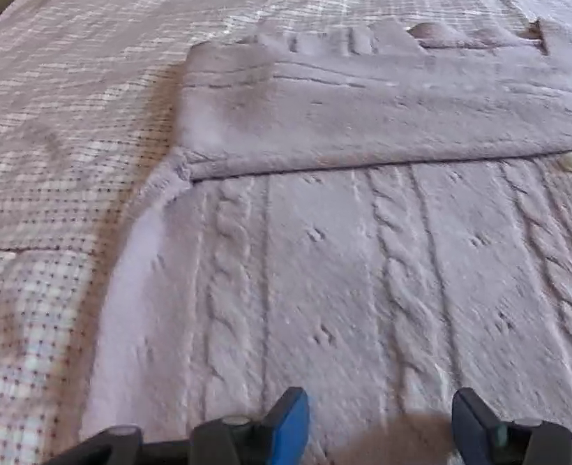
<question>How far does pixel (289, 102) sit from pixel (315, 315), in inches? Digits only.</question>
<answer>6.2</answer>
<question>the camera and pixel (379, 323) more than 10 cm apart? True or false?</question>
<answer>true</answer>
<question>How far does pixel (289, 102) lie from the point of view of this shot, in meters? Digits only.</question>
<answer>0.309</answer>
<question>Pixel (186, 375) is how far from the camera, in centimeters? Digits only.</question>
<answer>18.2</answer>
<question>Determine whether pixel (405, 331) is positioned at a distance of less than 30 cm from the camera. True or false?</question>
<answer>true</answer>
